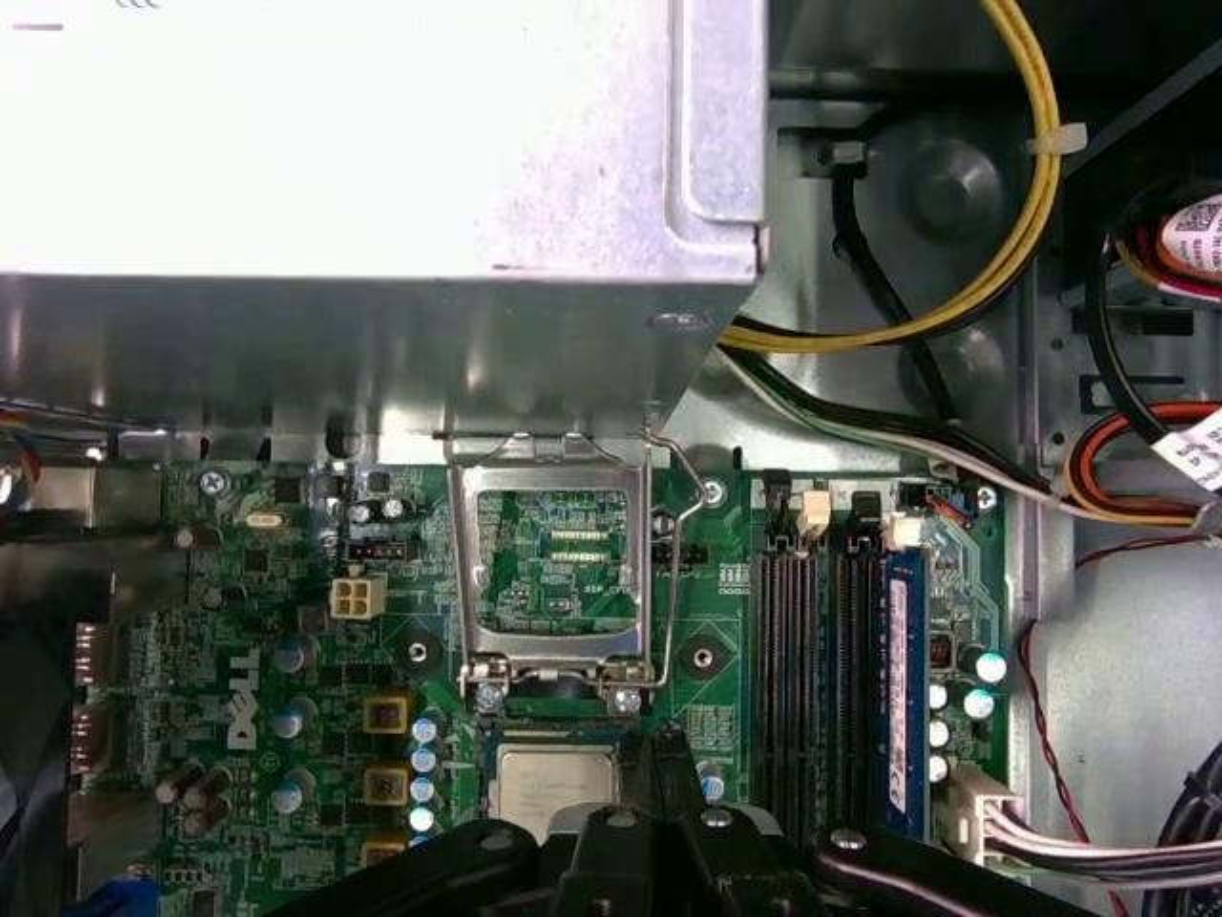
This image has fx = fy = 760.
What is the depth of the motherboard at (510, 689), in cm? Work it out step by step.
True size ≈ 24.5 cm
Opposite edges: (90, 689), (1003, 689)
Apparent size = 1003 - 90 = 913 px
Distance from the camera = focal length * true size / apparent size = 760 * 24.5 / 913 = 20.4 cm
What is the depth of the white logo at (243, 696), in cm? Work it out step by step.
True size ≈ 2.4 cm
Opposite edges: (243, 658), (243, 749)
Apparent size = 749 - 658 = 91 px
Distance from the camera = focal length * true size / apparent size = 760 * 2.4 / 91 = 20.0 cm
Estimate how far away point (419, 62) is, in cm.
6.2
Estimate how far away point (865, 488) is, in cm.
20.1
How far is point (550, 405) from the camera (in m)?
0.14
